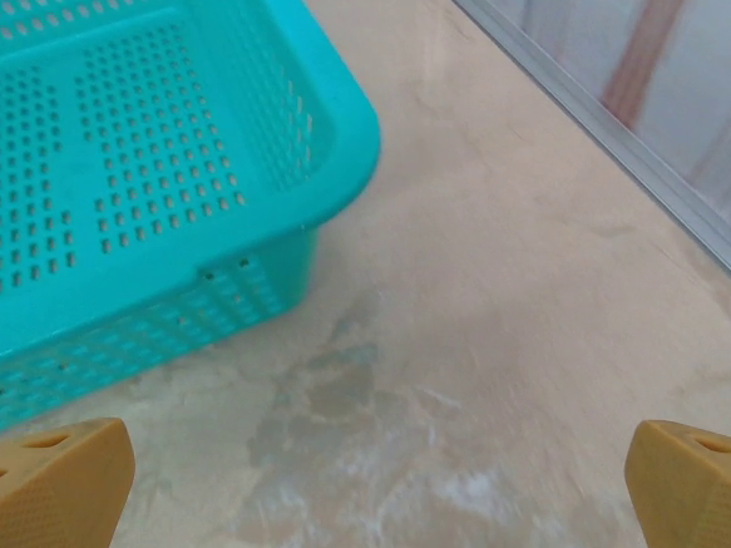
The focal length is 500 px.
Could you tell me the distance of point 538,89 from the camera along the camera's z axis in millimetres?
303

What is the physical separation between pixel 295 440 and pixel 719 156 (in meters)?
0.287

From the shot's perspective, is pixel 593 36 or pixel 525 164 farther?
pixel 593 36

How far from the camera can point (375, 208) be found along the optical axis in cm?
26.1

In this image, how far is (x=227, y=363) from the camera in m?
0.222

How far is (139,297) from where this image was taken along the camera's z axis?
0.392ft

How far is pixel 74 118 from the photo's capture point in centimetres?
31.4

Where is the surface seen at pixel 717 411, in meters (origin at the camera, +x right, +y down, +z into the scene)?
(0.142, 0.055, 0.195)

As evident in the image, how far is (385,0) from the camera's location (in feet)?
1.192

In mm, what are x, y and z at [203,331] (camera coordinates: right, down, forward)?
(-65, 23, 199)

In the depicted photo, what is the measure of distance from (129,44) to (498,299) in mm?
317

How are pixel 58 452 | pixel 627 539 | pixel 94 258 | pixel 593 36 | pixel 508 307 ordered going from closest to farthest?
pixel 58 452 → pixel 627 539 → pixel 508 307 → pixel 94 258 → pixel 593 36

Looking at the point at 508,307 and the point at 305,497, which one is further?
the point at 508,307

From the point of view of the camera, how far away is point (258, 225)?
0.127 m

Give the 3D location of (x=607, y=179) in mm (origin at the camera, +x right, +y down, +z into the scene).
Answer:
(130, -50, 261)

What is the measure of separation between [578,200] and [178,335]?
20.5 centimetres

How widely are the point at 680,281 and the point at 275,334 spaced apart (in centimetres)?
19.0

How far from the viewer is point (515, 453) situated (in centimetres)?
19.3

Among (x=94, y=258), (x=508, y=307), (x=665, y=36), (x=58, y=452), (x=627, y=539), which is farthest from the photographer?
(x=665, y=36)

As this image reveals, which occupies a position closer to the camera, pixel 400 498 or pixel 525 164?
pixel 400 498

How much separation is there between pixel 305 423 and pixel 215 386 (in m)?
0.044

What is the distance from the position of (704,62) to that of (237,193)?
0.896 feet

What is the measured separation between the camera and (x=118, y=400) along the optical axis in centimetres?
21.7
